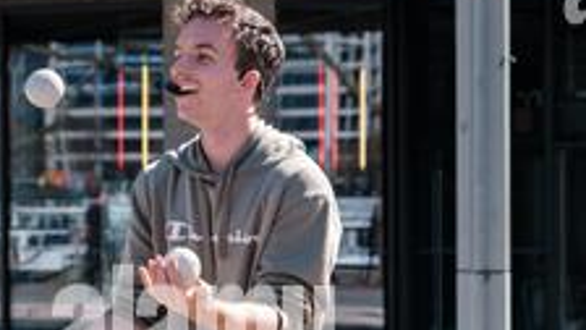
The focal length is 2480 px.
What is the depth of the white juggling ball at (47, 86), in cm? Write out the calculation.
Edges: (44, 67), (44, 111)
Actual span ≈ 11.5 cm
Span in pixels = 111 − 67 = 44 px
Distance from the camera = focal length × actual span / span in pixels = 2480 × 11.5 / 44 = 648.2 cm
